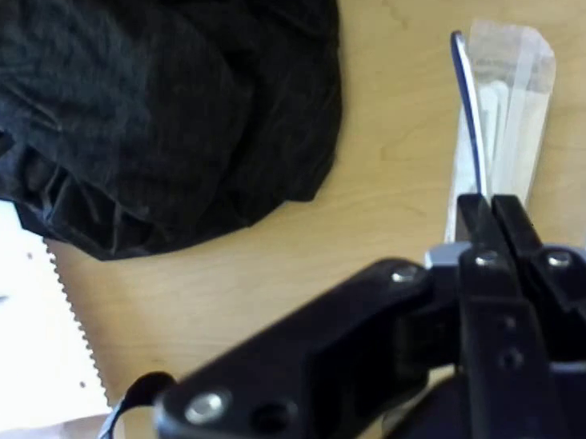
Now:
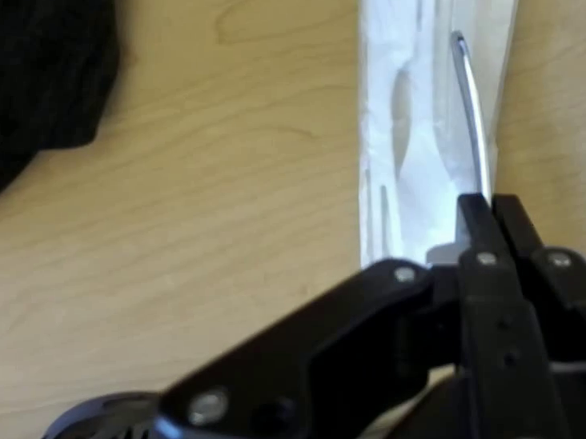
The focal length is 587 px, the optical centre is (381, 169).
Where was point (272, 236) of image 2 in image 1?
hidden
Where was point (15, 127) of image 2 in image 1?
[284, 188]
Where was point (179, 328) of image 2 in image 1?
hidden
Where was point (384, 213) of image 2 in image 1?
hidden
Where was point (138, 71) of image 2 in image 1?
[340, 167]
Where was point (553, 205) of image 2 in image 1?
hidden
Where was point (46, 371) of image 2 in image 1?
[255, 324]
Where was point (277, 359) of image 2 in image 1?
on the gripper
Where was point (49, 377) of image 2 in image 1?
[255, 328]
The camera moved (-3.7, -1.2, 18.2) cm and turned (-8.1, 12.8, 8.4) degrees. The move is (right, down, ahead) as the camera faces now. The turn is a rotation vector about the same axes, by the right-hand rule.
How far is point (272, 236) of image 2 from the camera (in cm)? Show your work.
Same point in image 1: hidden, so can't triangulate
Depth by eye ≈ 24.2 cm
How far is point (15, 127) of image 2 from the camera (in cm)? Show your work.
Same point in image 1: (284, 188)
Lens distortion: small
With the camera's turn undone = (284, 188) rotated by (8.1, -12.8, -8.4) degrees = (139, 128)
Shift in x = 139 - 15 = 124 px
Pixels from centre = 139 - 381 = -242 px
Depth = (focal length · move right - pixels from centre · move ahead) / shift = (587 · (-3.7) - (-242) · 18.2) / 124 = (-2171.9 - (-4404.4)) / 124 = 2232.5 / 124 = 18.0 cm
